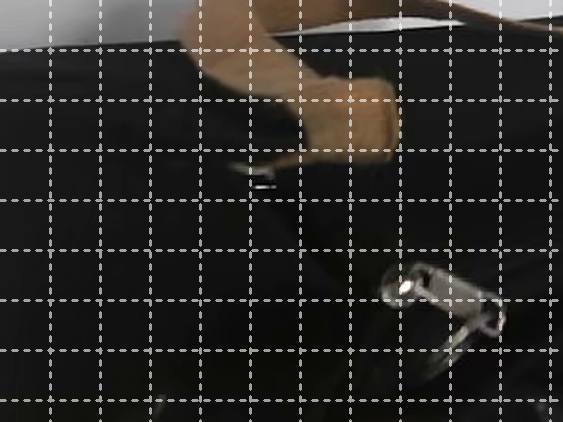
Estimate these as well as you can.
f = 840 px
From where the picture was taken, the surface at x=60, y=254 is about 27.0 cm away.
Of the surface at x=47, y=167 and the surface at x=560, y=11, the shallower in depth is the surface at x=47, y=167.
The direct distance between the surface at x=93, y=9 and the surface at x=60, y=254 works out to 11.3 cm.
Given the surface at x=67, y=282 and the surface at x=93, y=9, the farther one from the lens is the surface at x=93, y=9.
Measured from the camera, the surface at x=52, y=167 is 26.8 cm away.
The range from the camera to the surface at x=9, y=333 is 27.3 cm.
